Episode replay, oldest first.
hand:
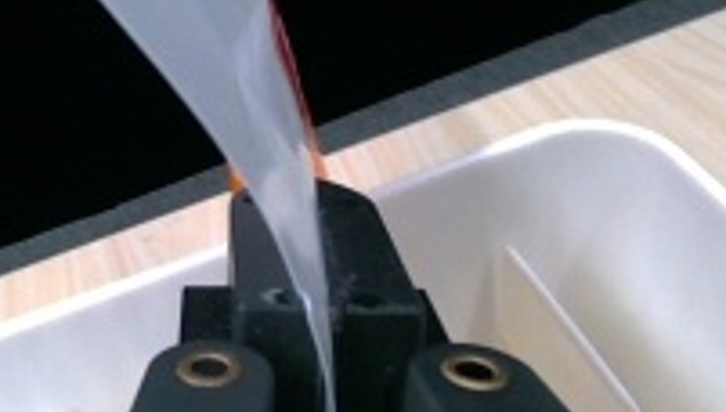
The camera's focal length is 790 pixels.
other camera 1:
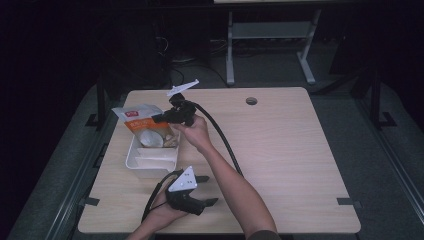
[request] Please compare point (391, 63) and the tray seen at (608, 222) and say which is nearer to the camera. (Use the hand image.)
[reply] tray seen at (608, 222)
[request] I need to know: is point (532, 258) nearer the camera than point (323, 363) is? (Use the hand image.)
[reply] No.
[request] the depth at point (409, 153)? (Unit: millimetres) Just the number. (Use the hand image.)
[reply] 369
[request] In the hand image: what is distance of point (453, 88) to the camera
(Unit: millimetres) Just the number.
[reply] 1158
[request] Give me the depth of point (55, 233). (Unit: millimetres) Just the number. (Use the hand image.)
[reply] 1092
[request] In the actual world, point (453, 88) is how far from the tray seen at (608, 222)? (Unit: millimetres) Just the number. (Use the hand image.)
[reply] 936
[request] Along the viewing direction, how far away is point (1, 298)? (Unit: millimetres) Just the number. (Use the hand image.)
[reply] 342
